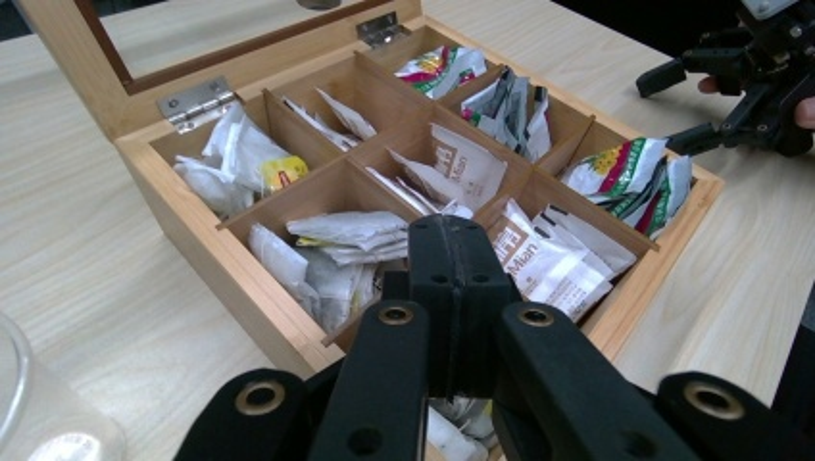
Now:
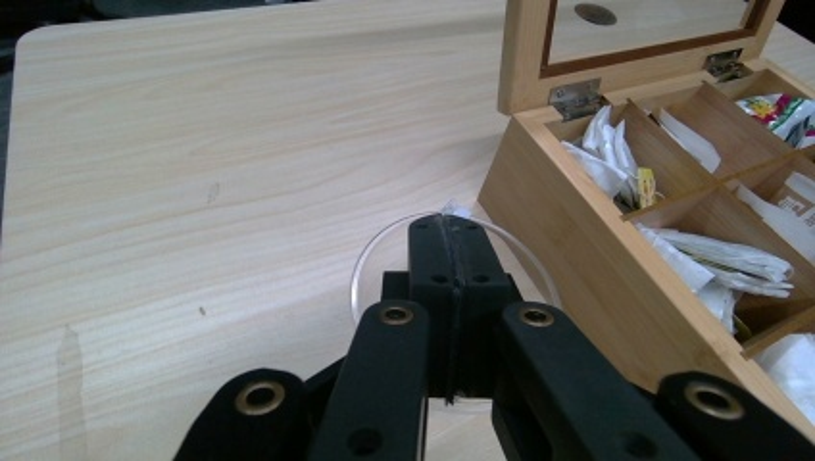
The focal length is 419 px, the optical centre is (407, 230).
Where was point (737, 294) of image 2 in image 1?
[369, 266]
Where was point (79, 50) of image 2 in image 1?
out of view
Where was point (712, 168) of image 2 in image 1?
[366, 138]
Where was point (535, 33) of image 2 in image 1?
[84, 48]
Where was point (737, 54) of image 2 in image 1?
[392, 18]
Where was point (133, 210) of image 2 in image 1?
out of view
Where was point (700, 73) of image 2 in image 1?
[355, 44]
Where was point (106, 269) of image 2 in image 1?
out of view
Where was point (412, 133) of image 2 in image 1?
[89, 178]
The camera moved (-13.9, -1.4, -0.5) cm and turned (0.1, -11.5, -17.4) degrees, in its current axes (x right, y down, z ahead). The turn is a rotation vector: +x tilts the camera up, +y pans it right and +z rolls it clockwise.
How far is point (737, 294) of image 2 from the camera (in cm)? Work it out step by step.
Match in image 1: (369, 266)
Lens distortion: small
With the camera's turn undone = (369, 266) rotated by (-0.1, 11.5, 17.4) degrees = (443, 266)
Disparity in x = 443 - 737 = -294 px
Pixels from centre = 443 - 407 = 36 px
Depth = (focal length × move right - pixels from centre × move ahead) / disparity = (419 × (-13.9) - 36 × (-0.5)) / (-294) = (-5824.1 - (-18)) / (-294) = -5806.1 / (-294) = 19.7 cm
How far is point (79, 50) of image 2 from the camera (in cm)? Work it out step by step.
Match in image 1: out of view, so can't triangulate
Depth ≈ 33.3 cm
